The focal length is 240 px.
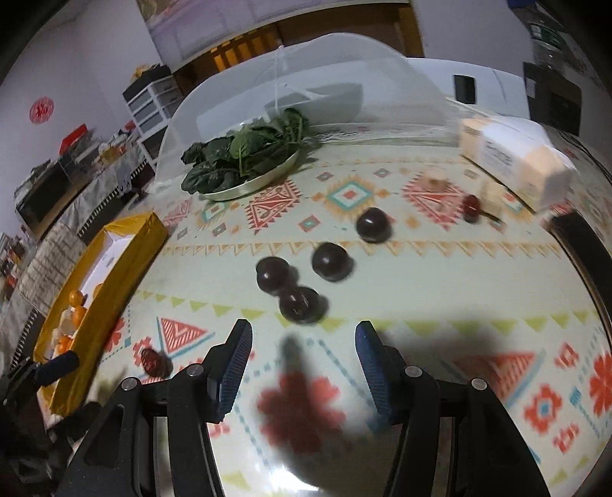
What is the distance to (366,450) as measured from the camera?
94 millimetres

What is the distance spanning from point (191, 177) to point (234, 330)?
0.262m

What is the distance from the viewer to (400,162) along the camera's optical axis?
26.0 centimetres

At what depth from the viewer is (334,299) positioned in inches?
6.48

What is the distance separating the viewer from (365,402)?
11.3 centimetres

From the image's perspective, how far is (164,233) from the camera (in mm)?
292

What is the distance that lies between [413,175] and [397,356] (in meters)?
0.226

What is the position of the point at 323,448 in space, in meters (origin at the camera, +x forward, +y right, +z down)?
(0.101, 0.012, 0.103)

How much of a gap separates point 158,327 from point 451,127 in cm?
42.9

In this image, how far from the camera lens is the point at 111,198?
1.094 metres

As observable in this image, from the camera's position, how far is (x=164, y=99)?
1019 mm

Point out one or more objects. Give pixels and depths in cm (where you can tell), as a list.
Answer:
- small red fruit [472, 208]: 16.0 cm
- black phone [581, 245]

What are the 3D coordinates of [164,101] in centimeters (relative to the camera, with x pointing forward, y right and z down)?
(102.3, -87.1, -102.6)

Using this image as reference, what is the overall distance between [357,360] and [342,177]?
0.214m

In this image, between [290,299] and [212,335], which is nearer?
[290,299]

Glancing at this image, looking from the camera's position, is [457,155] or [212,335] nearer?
[212,335]

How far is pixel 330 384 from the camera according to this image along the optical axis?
0.126 m

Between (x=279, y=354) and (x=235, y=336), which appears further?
(x=279, y=354)
